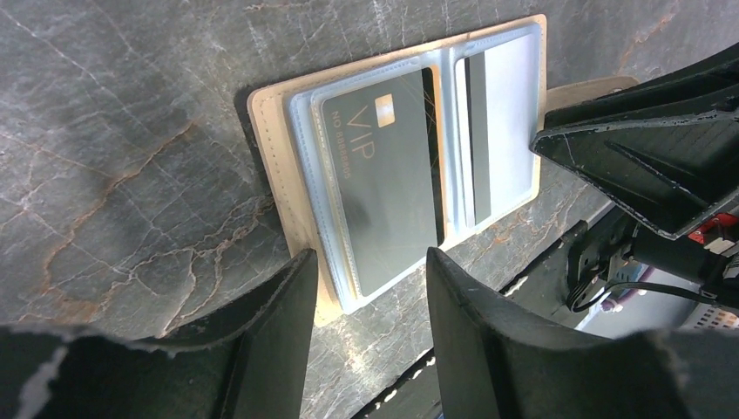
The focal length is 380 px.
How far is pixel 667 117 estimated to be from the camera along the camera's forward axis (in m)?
0.159

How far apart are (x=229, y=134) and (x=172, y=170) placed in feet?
0.068

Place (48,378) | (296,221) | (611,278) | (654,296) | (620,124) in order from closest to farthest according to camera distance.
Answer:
1. (48,378)
2. (296,221)
3. (620,124)
4. (611,278)
5. (654,296)

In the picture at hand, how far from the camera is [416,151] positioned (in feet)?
0.524

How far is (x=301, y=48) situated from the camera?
127 mm

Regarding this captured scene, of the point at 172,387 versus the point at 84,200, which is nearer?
the point at 172,387

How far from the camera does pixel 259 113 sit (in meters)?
0.120

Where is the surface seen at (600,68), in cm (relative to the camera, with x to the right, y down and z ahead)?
(14.5, -9.1, 24.0)

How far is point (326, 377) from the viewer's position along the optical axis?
0.606 ft

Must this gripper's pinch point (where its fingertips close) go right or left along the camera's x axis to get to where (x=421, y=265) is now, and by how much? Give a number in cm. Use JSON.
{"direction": "right", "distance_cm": 2.6}

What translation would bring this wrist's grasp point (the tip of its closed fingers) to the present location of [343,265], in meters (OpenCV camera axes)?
(-0.011, 0.004, 0.005)

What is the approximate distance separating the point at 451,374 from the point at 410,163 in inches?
3.46

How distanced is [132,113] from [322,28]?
0.066m

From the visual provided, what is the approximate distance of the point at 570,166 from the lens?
0.197 meters

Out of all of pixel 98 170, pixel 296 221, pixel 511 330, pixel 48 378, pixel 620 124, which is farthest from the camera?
pixel 620 124

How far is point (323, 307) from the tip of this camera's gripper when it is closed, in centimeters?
3.4

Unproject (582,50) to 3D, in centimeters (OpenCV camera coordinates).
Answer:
(12.3, -9.5, 22.2)

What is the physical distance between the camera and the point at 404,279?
0.639ft

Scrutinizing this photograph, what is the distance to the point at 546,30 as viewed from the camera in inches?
7.63

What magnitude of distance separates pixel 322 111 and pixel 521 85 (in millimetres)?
115

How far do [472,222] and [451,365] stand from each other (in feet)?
0.368

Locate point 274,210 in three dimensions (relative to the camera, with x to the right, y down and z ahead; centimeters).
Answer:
(-3.7, 0.0, 14.1)

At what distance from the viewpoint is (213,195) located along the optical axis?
126 millimetres

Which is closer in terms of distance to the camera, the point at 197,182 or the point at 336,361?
the point at 197,182

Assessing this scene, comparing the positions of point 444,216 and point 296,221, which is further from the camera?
point 444,216

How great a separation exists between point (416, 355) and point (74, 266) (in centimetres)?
17.4

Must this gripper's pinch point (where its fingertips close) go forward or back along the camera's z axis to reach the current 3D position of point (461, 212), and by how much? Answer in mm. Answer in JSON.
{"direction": "forward", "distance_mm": 42}
